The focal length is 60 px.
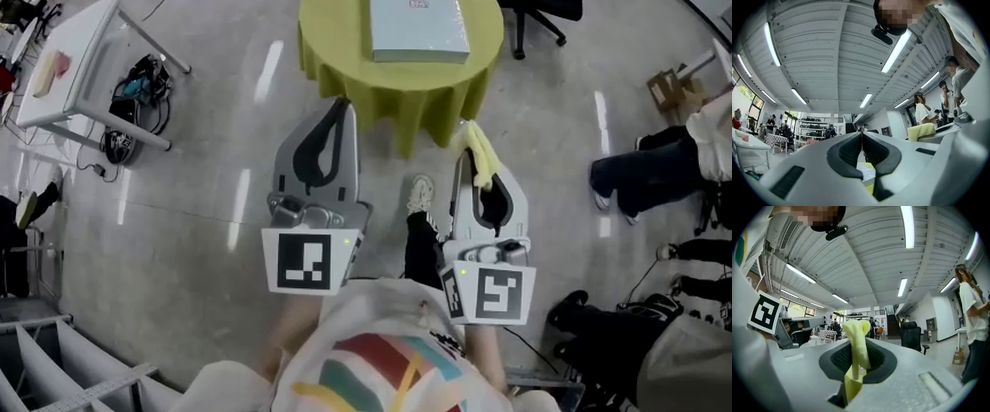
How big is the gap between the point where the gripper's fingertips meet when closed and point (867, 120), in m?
6.252

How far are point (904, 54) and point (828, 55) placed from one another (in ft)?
7.083

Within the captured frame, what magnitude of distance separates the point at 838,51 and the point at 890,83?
208.0 centimetres

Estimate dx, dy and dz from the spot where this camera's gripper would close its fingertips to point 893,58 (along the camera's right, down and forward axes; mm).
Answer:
(762, -1099, 1048)

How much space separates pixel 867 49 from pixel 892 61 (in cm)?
69.5

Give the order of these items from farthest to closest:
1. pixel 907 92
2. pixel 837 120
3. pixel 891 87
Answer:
pixel 837 120
pixel 907 92
pixel 891 87

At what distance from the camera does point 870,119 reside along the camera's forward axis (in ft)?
18.801

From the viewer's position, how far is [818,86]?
2.071m

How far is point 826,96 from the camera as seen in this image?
270.4 cm

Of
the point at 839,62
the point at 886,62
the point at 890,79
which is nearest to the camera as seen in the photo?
the point at 886,62

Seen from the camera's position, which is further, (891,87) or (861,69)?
(891,87)

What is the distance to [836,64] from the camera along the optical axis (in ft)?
4.376

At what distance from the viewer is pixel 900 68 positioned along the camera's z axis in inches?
67.91

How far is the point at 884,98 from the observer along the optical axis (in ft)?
11.404

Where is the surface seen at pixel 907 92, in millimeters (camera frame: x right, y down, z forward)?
(2804, -624, 3163)

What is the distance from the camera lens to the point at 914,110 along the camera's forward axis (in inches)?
168.05

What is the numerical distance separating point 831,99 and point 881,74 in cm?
245.9

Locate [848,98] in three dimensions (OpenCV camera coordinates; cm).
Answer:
(-62.2, -21.7, 307.9)

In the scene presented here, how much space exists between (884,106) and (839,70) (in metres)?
3.719

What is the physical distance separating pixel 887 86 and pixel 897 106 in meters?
2.054

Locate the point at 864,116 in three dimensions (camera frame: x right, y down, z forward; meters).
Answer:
(0.315, 1.242, 5.346)

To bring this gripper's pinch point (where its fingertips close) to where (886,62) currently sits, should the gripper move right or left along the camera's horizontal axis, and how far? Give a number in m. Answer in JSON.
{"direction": "right", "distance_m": 0.615}

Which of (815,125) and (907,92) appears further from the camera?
(907,92)

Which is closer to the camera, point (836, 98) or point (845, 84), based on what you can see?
point (845, 84)

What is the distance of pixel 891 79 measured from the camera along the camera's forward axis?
2.150 meters

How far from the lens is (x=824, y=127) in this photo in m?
2.968

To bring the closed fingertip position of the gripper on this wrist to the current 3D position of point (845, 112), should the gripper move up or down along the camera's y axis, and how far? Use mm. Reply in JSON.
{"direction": "down", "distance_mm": 613}
